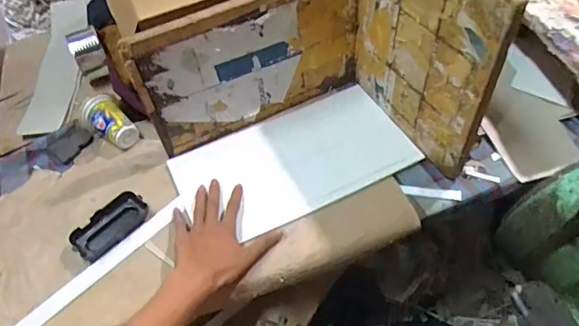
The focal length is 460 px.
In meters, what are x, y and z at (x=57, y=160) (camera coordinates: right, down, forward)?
(-0.381, -0.003, 0.745)

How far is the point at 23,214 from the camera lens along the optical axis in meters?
0.675

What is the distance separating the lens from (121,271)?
613 mm

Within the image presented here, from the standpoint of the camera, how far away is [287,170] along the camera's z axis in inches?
27.75

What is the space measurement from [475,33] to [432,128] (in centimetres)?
16.9

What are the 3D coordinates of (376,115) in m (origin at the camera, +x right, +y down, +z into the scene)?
(0.142, -0.077, 0.748)

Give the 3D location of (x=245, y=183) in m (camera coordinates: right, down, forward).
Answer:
(-0.067, 0.031, 0.690)

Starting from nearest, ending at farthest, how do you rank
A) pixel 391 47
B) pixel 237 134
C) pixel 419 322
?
pixel 391 47 < pixel 237 134 < pixel 419 322

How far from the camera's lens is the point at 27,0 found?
6.298 feet

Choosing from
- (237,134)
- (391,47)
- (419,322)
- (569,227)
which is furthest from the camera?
(419,322)

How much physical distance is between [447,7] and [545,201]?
0.860 feet

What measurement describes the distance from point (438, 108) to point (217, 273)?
0.361 meters

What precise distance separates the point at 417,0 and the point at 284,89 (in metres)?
0.251

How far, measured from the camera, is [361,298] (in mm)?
1186

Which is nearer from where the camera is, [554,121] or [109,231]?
[109,231]

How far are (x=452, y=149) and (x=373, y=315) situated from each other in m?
0.707

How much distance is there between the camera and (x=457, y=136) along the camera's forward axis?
60.6 cm

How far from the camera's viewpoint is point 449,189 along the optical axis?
65.9 centimetres

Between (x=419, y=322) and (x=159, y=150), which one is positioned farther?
(x=419, y=322)

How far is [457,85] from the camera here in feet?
1.879

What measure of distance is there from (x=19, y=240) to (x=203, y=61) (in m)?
0.373

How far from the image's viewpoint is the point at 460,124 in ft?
1.947
